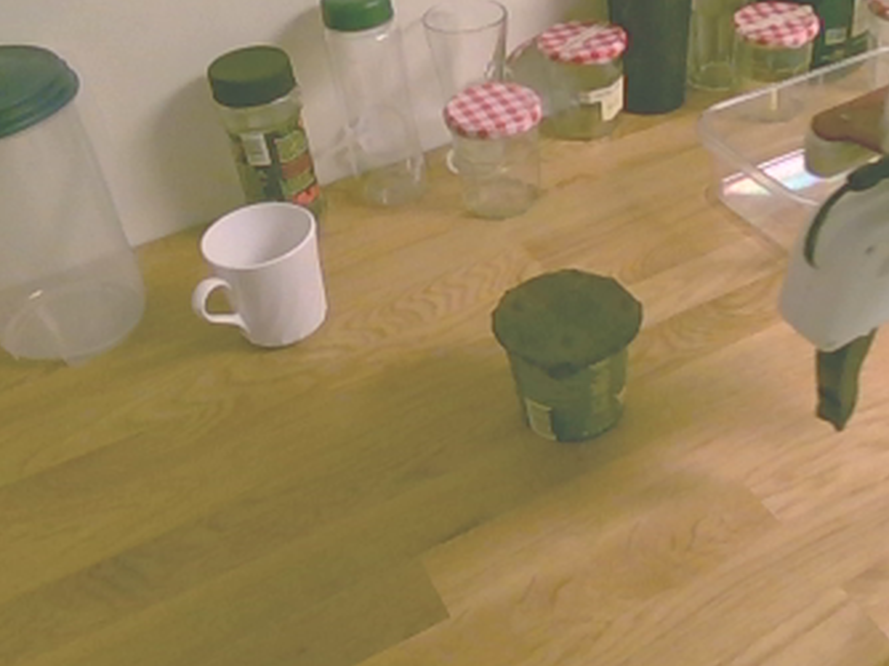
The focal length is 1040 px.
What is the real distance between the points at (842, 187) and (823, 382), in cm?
15.8
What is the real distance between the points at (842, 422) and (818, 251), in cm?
14.9
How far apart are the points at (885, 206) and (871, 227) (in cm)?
1.4
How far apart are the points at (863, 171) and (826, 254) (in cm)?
4.0
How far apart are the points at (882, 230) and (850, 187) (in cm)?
2.8
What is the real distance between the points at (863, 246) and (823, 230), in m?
0.019
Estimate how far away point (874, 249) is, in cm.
47.4
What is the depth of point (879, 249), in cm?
47.7
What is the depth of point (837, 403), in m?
0.577
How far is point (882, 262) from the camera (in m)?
0.492
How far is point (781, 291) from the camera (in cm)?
50.3
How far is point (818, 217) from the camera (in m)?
0.461
